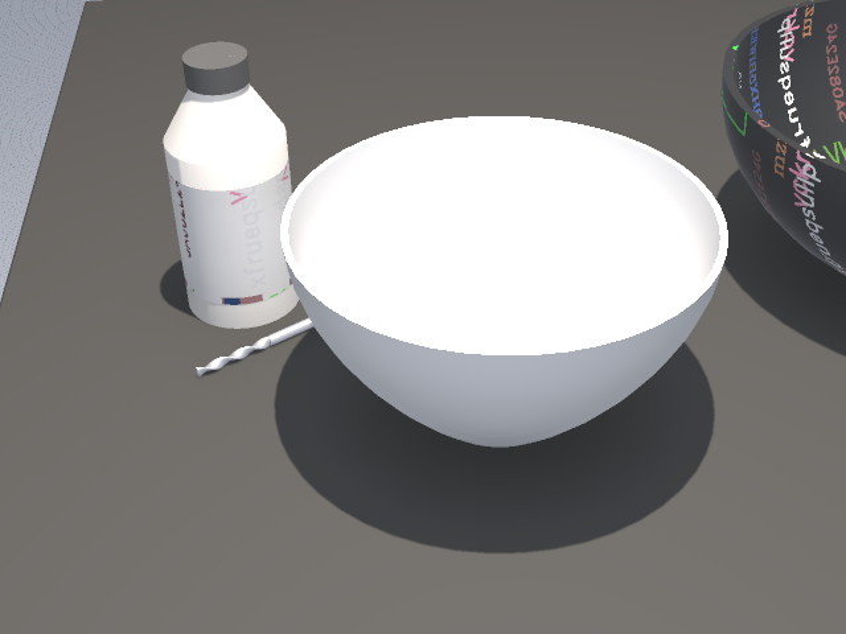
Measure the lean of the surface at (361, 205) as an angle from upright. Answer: 21 degrees
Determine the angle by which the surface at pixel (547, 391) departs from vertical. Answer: 18 degrees
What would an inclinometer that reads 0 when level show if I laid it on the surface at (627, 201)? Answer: 68 degrees
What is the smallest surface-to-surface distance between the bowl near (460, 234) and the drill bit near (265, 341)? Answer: 4.9 cm
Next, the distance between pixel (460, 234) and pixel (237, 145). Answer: 11.7 cm
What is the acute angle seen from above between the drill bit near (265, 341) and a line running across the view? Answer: 37 degrees
